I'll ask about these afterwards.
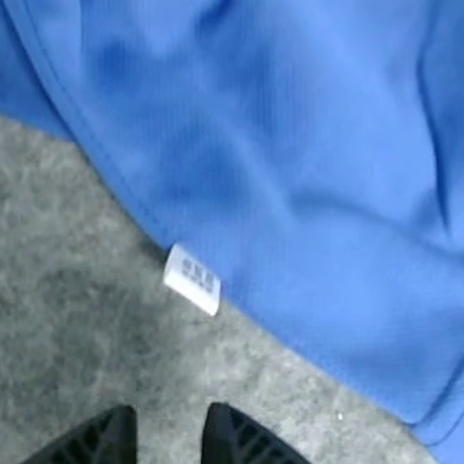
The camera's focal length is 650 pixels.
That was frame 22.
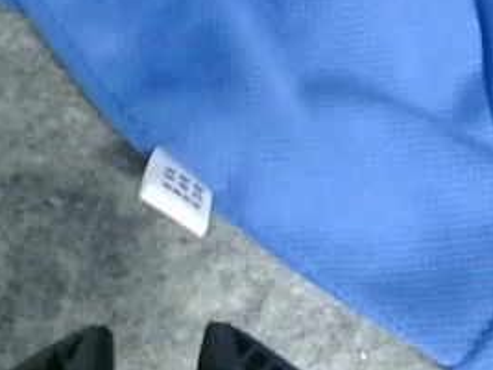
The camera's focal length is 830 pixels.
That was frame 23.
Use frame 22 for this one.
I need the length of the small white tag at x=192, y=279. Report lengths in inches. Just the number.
0.7
